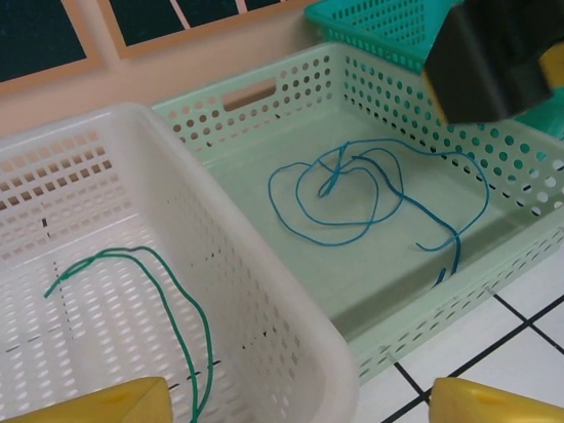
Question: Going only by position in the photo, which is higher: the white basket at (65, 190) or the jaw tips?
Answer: The white basket at (65, 190).

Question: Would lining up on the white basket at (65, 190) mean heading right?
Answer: Nope.

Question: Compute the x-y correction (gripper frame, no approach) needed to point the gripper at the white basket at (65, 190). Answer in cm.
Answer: left by 21.5; down by 4.5

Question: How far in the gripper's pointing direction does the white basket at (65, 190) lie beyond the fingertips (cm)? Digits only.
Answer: 28.6

